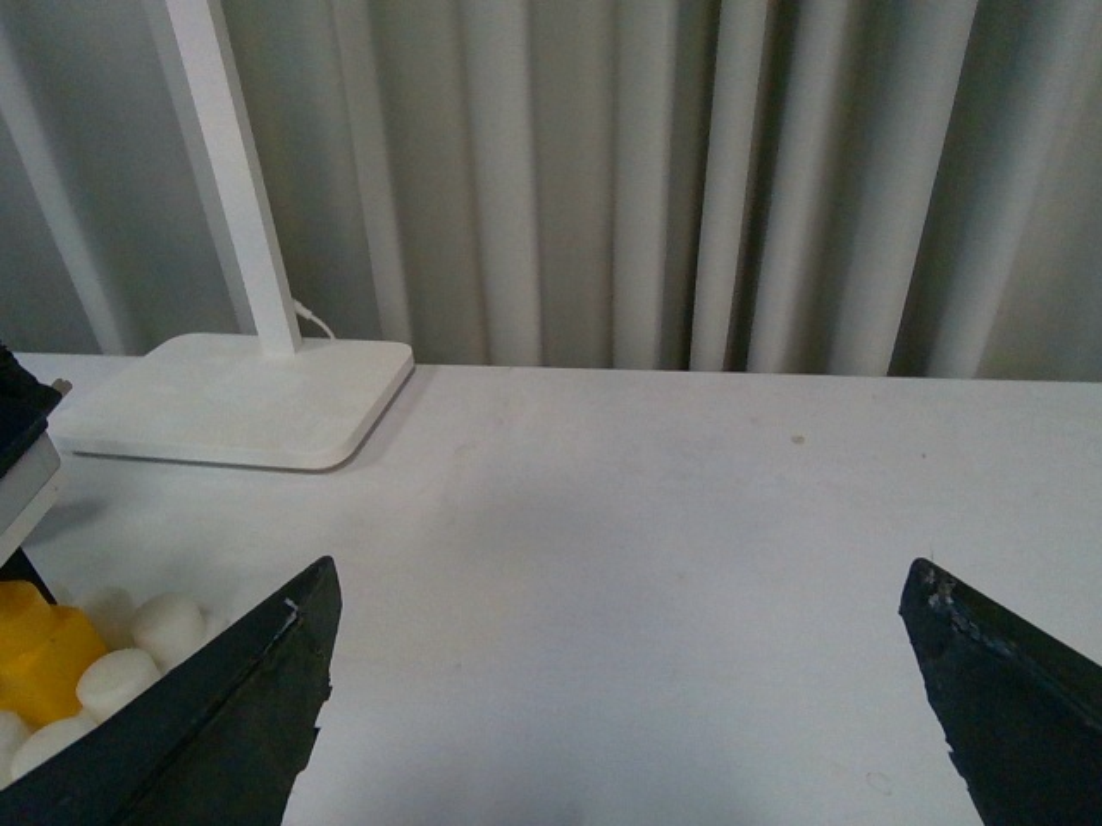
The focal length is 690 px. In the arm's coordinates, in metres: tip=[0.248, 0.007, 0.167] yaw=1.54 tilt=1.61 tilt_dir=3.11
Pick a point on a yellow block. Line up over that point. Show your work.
Yellow block: pixel (47, 641)
Going straight down, the gripper lands: below the picture
Error right in the picture ≈ -0.203 m
Error up in the picture ≈ 0.110 m
Picture right, in the arm's axes = (cos(yaw), sin(yaw)) = (cos(1.54), sin(1.54)) = (0.031, 1.000)
Picture up, in the arm's axes = (-sin(yaw), cos(yaw)) = (-1.000, 0.031)
Move = error right · picture right + error up · picture up = -0.203 · (0.031, 1.000) + 0.110 · (-1.000, 0.031) = (-0.116, -0.200) m
Target = tip + move = (0.248, 0.007) + (-0.116, -0.200) = (0.132, -0.193) m
Distance to move = √((-0.116)² + (-0.200)²) = 0.231 m
Lined up before moving (within 0.02 m)? 0.231 ≥ 0.02, so no
